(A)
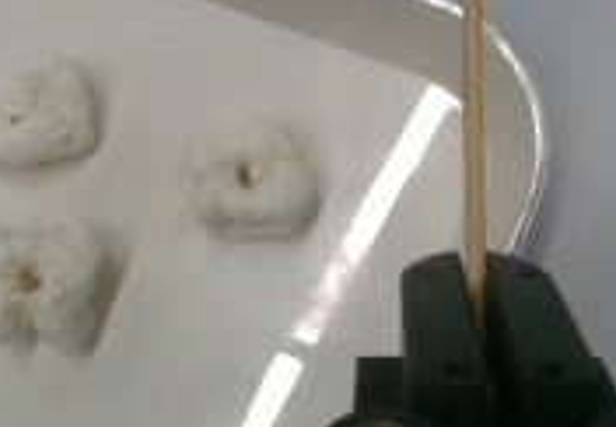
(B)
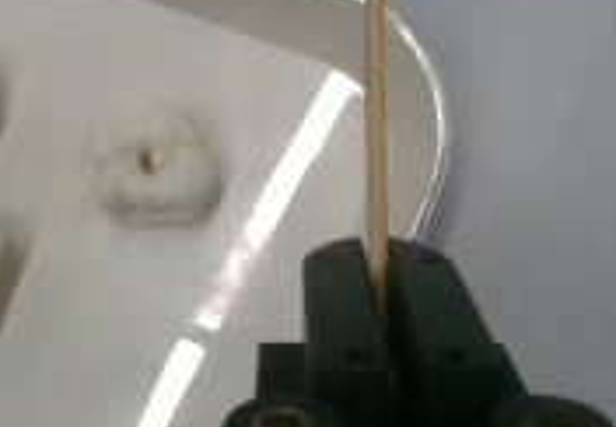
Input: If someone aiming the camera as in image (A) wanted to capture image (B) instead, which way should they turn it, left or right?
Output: right
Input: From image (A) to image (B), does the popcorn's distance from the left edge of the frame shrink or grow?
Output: shrink
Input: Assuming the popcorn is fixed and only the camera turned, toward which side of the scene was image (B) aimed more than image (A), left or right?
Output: right
